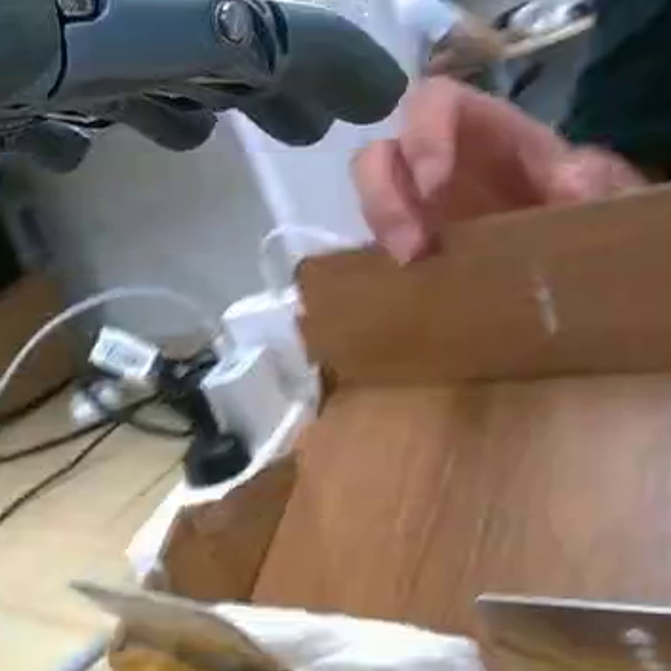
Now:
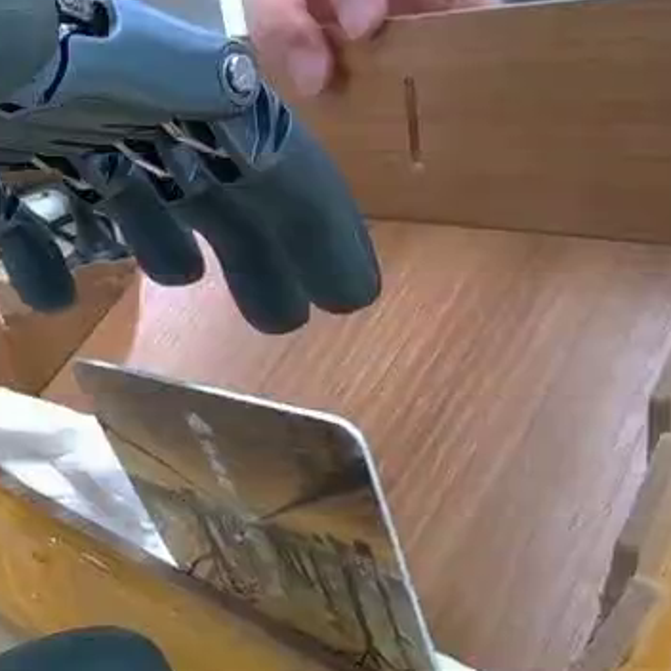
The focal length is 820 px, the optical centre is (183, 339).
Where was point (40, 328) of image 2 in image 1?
[238, 538]
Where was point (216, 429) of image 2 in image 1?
[659, 639]
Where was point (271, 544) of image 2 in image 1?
out of view
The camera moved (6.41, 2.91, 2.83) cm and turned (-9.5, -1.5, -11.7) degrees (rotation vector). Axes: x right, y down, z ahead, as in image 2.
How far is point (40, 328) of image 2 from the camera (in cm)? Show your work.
Same point in image 1: (238, 538)
Lens distortion: small
Without the rotation = (238, 538) rotated by (9.5, 1.5, 11.7) degrees = (231, 408)
Parallax in x = 231 - 40 = 191 px
Pixels from centre = 231 - 183 = 48 px
Depth = (focal length * move right - pixels from centre * move ahead) / parallax = (820 * 6.41 - 48 * 2.83) / 191 = (5256.2 - 135.84) / 191 = 5120.36 / 191 = 26.8 cm
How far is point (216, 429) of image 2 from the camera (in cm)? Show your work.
Same point in image 1: (659, 639)
Lens distortion: small
Without the rotation = (659, 639) rotated by (9.5, 1.5, 11.7) degrees = (606, 583)
Parallax in x = 606 - 216 = 390 px
Pixels from centre = 606 - 183 = 423 px
Depth = (focal length * move right - pixels from centre * move ahead) / parallax = (820 * 6.41 - 423 * 2.83) / 390 = (5256.2 - 1197.09) / 390 = 4059.11 / 390 = 10.4 cm
